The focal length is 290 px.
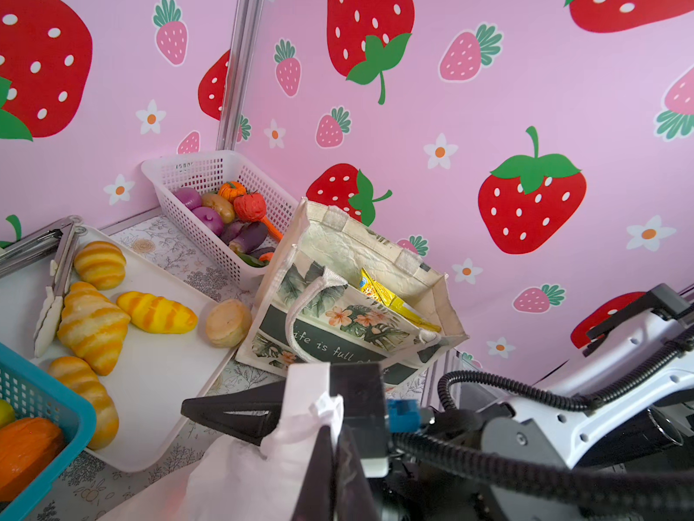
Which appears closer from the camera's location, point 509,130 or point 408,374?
point 408,374

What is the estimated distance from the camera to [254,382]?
49.1 cm

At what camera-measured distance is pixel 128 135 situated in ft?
1.758

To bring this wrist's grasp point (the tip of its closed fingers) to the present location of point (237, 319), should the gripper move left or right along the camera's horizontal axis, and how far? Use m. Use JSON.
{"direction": "left", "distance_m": 0.185}

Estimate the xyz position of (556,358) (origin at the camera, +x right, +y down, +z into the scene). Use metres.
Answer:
(0.485, 0.215, 0.687)

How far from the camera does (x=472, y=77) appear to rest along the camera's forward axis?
1.732 ft

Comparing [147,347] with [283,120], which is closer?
[147,347]

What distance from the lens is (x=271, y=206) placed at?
29.98 inches

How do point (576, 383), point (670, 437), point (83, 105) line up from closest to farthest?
point (576, 383) < point (83, 105) < point (670, 437)

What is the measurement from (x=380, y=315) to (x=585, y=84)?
46.7cm

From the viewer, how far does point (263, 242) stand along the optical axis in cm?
72.0

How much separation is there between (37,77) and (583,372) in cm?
71.9

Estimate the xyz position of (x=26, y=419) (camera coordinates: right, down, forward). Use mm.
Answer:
(-341, 157, 286)

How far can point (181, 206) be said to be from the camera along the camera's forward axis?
21.64 inches

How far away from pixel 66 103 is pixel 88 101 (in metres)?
0.031

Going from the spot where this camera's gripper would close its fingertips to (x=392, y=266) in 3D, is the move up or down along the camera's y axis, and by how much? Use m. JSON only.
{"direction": "up", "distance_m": 0.043}

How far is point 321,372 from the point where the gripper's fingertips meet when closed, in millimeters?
44

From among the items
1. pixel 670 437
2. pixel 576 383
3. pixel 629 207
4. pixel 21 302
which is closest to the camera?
pixel 576 383

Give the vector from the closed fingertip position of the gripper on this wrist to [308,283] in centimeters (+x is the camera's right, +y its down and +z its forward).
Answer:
(-5.0, -2.4, 30.8)

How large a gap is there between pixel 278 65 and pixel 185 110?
0.220 metres

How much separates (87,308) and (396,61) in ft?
2.112

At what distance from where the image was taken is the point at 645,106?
1.534ft

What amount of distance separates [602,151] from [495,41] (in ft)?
0.806

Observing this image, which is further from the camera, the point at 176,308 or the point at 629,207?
the point at 629,207

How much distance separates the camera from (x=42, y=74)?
0.387 metres

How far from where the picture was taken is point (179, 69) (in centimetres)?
56.0

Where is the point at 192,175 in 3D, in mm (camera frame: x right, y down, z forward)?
(-375, -191, 696)
